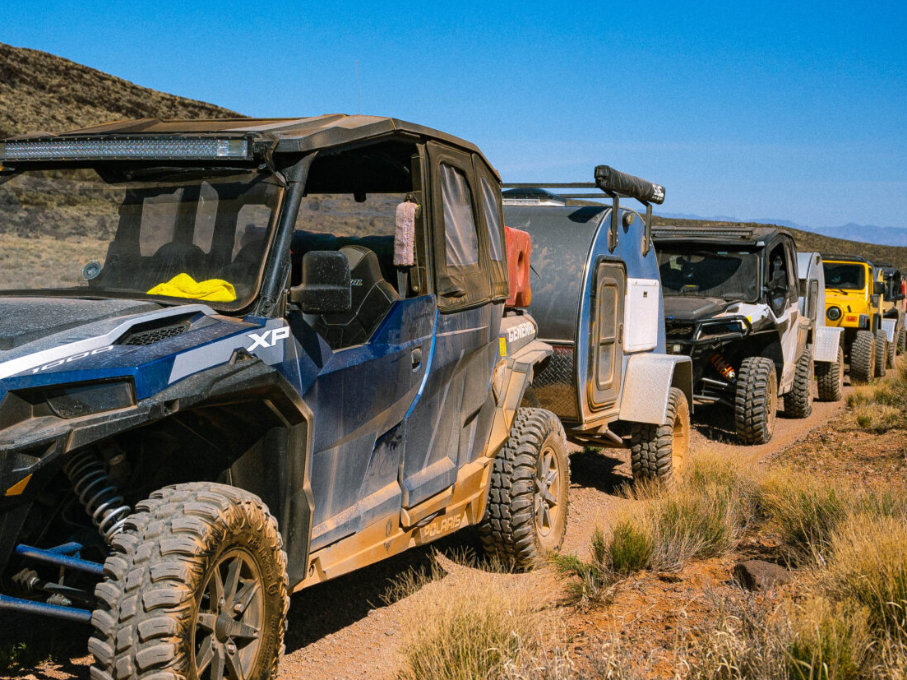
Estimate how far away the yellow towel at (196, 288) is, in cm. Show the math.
Edge pixels: (149, 289), (235, 299)
Real size ≈ 37.3 cm
Size in pixels = √((235 − 149)² + (299 − 289)²) = 87 px
Focal length ≈ 1050 px
Depth = focal length × real size / size in pixels = 1050 × 37.3 / 87 = 450.2 cm
